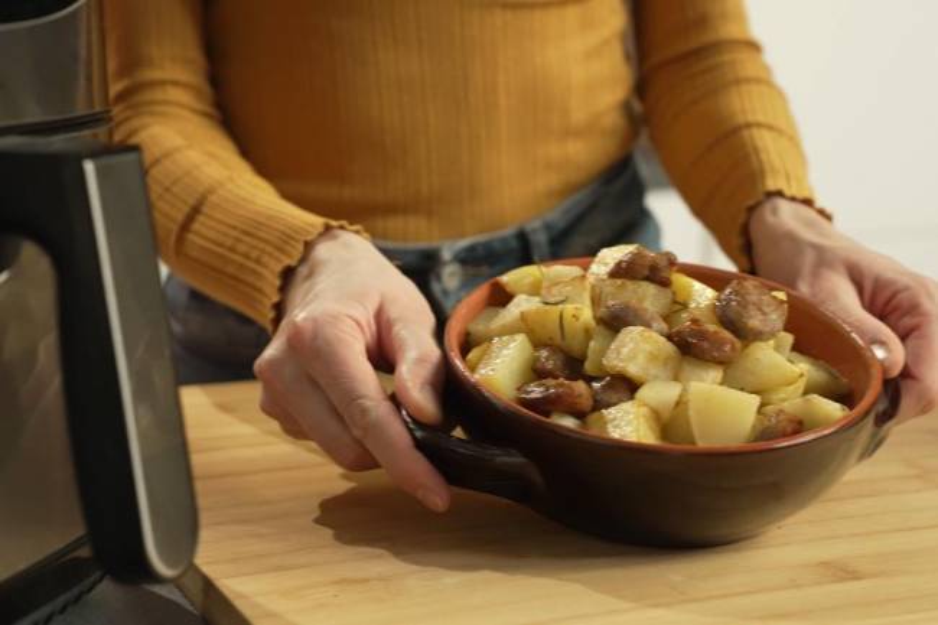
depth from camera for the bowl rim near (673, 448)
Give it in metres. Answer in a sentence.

From the lens, the bowl rim near (673, 448) is about 0.898 metres away.

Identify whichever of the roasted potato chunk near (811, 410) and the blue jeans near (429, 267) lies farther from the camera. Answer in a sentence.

Looking at the roasted potato chunk near (811, 410) and the blue jeans near (429, 267), the one further back is the blue jeans.

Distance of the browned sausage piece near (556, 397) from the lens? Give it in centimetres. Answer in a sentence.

The browned sausage piece near (556, 397) is at a depth of 92.7 centimetres.

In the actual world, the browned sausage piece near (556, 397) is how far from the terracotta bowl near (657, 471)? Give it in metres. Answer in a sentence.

The segment joining the browned sausage piece near (556, 397) and the terracotta bowl near (657, 471) has a length of 0.060 metres.

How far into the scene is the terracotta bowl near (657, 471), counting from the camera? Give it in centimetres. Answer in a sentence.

The terracotta bowl near (657, 471) lies at roughly 90.4 centimetres from the camera.

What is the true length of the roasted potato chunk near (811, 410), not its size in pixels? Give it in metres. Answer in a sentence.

Taking its longest dimension, the roasted potato chunk near (811, 410) measures about 0.041 metres.

